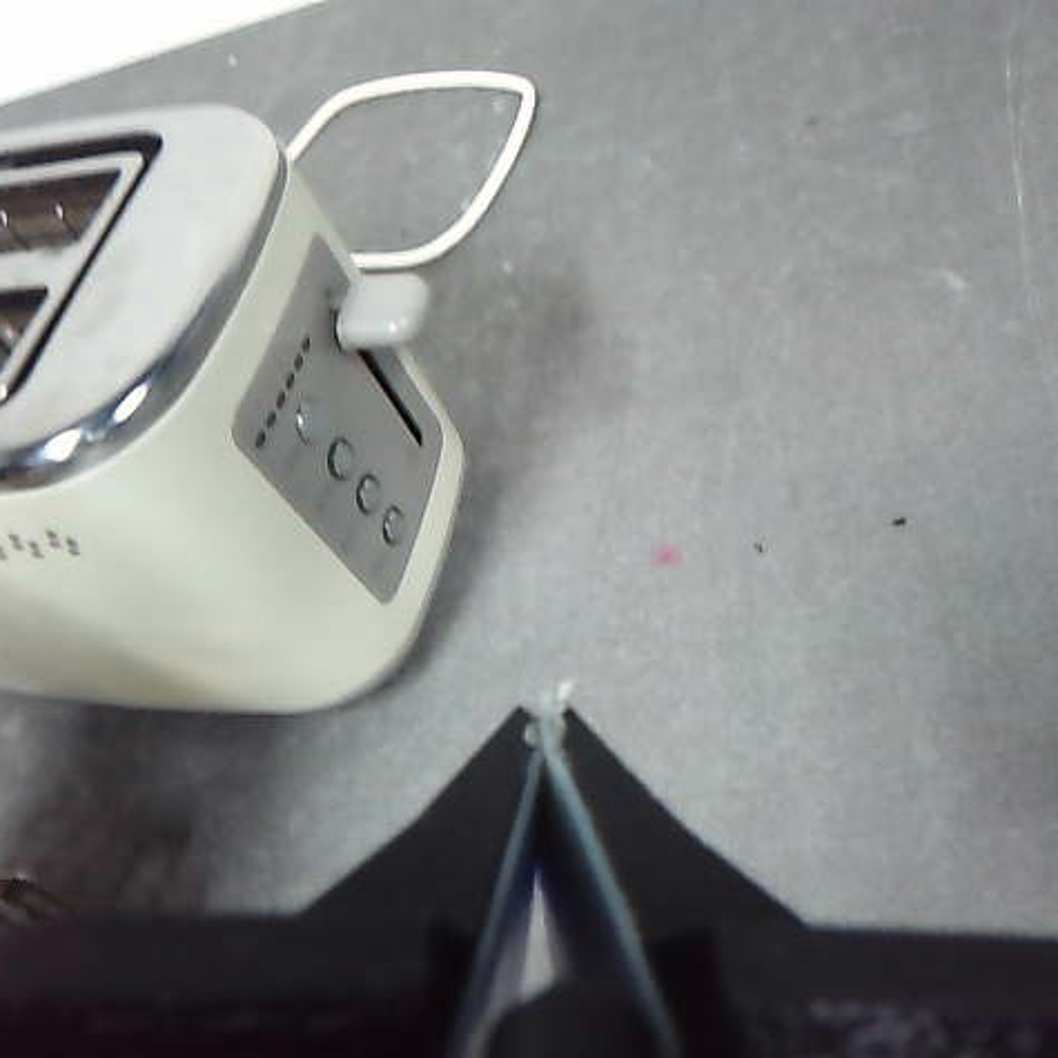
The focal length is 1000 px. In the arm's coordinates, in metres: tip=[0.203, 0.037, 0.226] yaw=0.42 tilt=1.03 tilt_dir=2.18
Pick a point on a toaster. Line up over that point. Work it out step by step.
Toaster: at (150, 457)
Going straight down, the gripper lands at: (766, 1031)
Error right in the picture ~ -0.129 m
Error up in the picture ~ 0.114 m
Picture right, in the arm's axes = (cos(yaw), sin(yaw)) = (cos(0.42), sin(0.42)) = (0.913, 0.408)
Picture up, in the arm's axes = (-sin(yaw), cos(yaw)) = (-0.408, 0.913)
Move = error right * picture right + error up * picture up = -0.129 * (0.913, 0.408) + 0.114 * (-0.408, 0.913) = (-0.164, 0.051) m
New position = tip + move = (0.203, 0.037) + (-0.164, 0.051) = (0.039, 0.088) m
Length of the move = sqrt((-0.164)**2 + 0.051**2) = 0.172 m
Lined up before the move (within 0.02 m)? 0.172 >= 0.02, so no
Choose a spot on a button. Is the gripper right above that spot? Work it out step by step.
Button: at (368, 491)
Going straight down, the gripper lands at: (766, 1031)
Error right in the picture ~ -0.108 m
Error up in the picture ~ 0.158 m
Picture right, in the arm's axes = (cos(yaw), sin(yaw)) = (cos(0.42), sin(0.42)) = (0.913, 0.408)
Picture up, in the arm's axes = (-sin(yaw), cos(yaw)) = (-0.408, 0.913)
Move = error right * picture right + error up * picture up = -0.108 * (0.913, 0.408) + 0.158 * (-0.408, 0.913) = (-0.163, 0.100) m
New position = tip + move = (0.203, 0.037) + (-0.163, 0.100) = (0.040, 0.137) m
Length of the move = sqrt((-0.163)**2 + 0.100**2) = 0.191 m
Lined up (within 0.02 m)? 0.191 >= 0.02, so no
